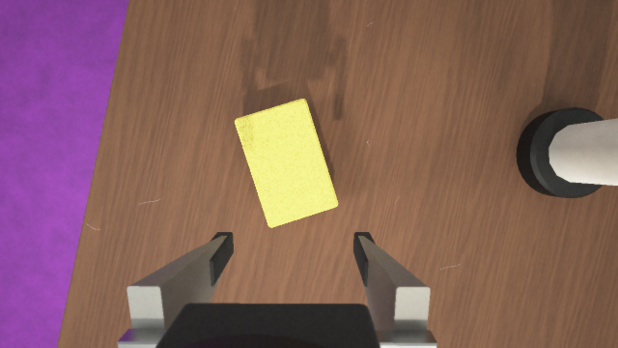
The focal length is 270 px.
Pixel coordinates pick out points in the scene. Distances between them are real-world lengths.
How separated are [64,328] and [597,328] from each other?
55.7 centimetres

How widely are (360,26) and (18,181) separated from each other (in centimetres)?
124.9

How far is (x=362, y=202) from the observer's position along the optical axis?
0.279 metres

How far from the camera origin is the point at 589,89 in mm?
285

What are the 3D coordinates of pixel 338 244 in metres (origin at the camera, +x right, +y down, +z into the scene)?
(0.030, 0.072, 0.279)

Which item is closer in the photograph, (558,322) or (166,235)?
(166,235)

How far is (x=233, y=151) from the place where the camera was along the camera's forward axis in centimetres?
27.1

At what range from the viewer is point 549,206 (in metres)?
0.288

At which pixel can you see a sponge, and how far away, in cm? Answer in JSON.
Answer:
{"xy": [286, 162], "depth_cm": 23.5}

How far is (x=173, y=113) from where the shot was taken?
0.875ft

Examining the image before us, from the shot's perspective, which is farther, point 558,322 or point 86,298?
point 558,322

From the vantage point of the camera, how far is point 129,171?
267 millimetres

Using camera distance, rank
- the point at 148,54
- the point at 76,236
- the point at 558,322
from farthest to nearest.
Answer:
1. the point at 76,236
2. the point at 558,322
3. the point at 148,54

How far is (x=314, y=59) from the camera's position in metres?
0.271

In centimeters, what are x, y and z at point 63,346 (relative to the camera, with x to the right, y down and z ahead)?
(-24.5, 17.2, 27.0)

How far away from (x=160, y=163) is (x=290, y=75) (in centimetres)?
15.5

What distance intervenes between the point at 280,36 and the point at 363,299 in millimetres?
280

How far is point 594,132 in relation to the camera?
0.748 feet
